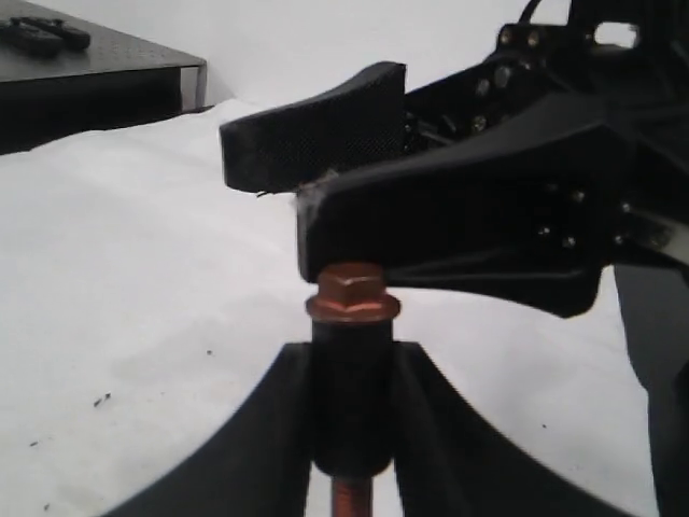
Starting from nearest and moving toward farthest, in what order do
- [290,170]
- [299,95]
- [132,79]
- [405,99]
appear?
1. [290,170]
2. [405,99]
3. [132,79]
4. [299,95]

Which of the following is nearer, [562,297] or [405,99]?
[562,297]

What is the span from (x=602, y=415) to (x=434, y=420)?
0.330 metres

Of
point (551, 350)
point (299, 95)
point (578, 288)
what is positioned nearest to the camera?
point (578, 288)

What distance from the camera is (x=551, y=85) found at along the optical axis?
15.9 centimetres

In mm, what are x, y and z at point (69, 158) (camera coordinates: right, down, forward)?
(-278, -77, 540)

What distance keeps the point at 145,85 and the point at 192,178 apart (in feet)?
0.829

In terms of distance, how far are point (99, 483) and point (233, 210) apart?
30.7 centimetres

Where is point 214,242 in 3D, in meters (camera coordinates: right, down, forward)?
(-0.112, 0.006, 0.456)

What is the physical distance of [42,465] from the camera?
0.244 metres

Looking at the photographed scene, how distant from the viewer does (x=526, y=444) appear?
12.57 inches

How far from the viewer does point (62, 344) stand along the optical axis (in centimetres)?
31.4

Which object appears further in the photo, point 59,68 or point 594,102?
point 59,68

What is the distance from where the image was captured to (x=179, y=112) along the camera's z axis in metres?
0.815

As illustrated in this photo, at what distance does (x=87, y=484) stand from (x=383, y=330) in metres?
0.206

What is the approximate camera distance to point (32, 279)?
36.1 centimetres

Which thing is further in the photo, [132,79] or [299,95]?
[299,95]

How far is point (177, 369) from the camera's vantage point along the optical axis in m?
0.315

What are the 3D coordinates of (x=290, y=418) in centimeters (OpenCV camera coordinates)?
(-0.9, 2.9, 8.5)

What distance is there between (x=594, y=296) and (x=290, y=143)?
10.3 cm

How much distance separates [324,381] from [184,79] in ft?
2.600

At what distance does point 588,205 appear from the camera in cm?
12.7

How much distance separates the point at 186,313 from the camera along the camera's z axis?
1.187 ft
